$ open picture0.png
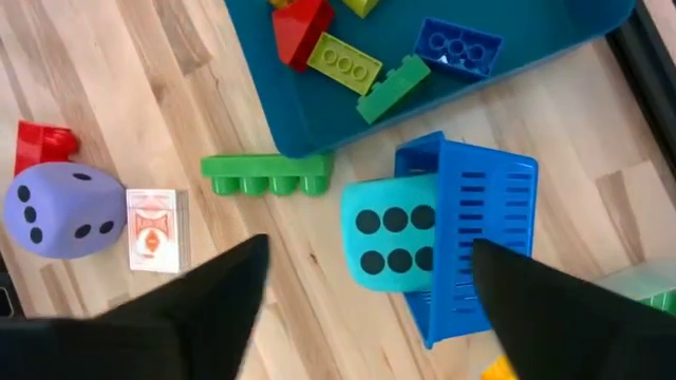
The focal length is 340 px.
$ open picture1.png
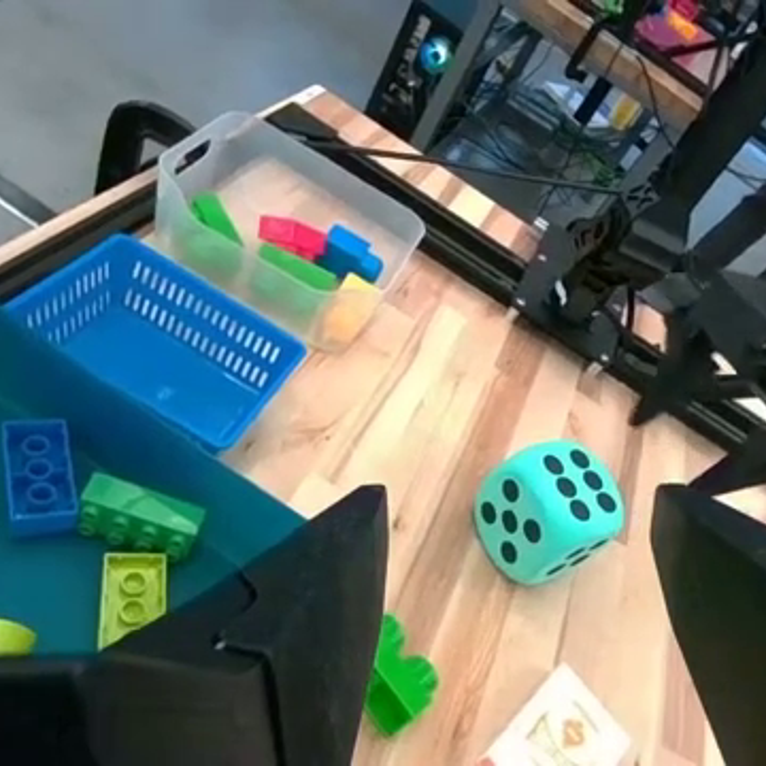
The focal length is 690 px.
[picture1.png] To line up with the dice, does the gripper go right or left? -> Right
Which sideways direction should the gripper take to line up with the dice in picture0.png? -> Left
